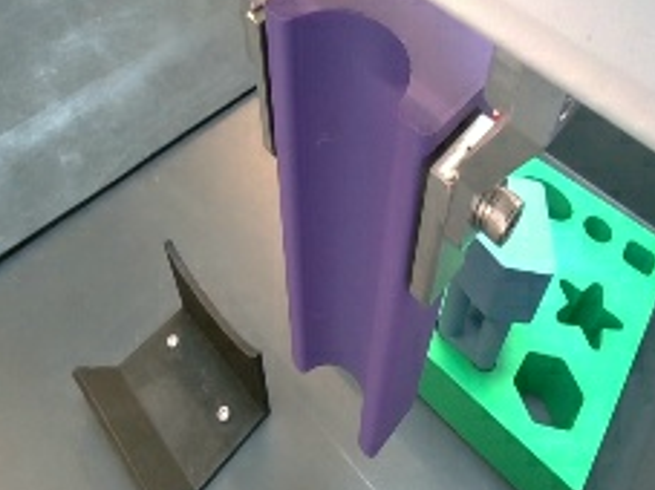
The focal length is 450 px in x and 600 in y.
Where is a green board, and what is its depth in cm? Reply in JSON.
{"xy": [517, 402], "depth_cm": 34.0}
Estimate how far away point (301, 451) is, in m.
0.372
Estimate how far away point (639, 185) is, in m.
0.495
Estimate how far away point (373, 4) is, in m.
0.128
